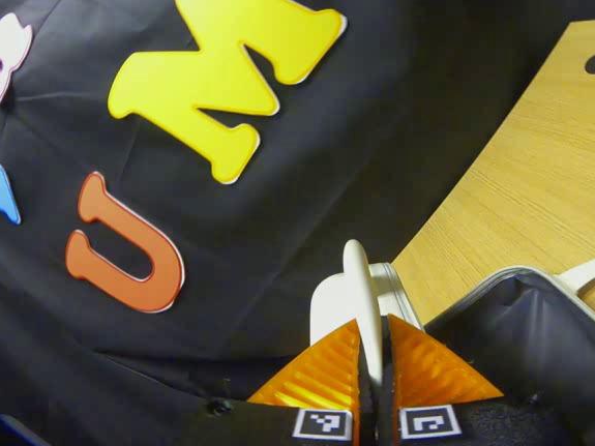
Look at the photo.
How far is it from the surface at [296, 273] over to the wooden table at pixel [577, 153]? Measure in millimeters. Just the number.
526
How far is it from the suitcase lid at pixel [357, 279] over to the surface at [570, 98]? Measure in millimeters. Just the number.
531
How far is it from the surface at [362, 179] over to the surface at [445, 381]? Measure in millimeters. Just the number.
472
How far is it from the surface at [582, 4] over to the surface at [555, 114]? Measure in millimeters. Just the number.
299
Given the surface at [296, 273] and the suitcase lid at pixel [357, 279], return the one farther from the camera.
surface at [296, 273]
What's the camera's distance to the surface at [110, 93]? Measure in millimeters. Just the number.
483
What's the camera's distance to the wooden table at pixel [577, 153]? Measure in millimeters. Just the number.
326
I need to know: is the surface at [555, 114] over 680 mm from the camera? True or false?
False
